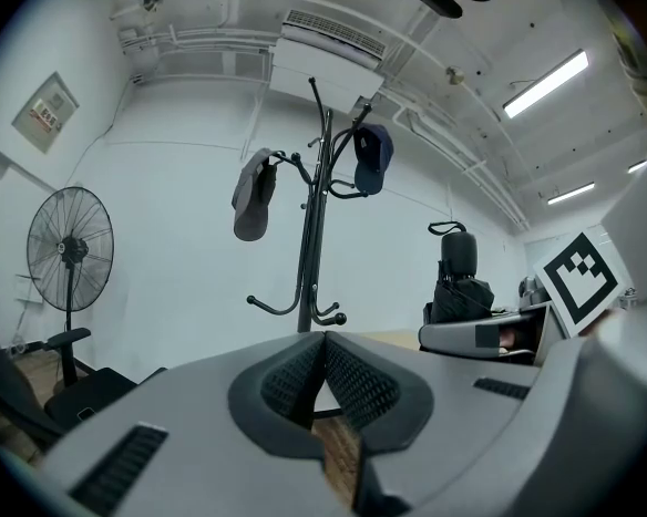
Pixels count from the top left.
**Question:** nearer the camera? the point at x=428, y=262 or the coat stand @ x=311, y=225
Tell me briefly.
**Answer:** The closer one is the coat stand @ x=311, y=225.

**Question:** From this vantage point, how far off is the point at x=404, y=304 in meters? Tell me briefly.
**Answer:** 1.55 meters.

**Question:** Let me know the depth of the point at x=201, y=177. Answer in meters. Tell me briefly.
**Answer:** It's roughly 1.10 meters from the lens.

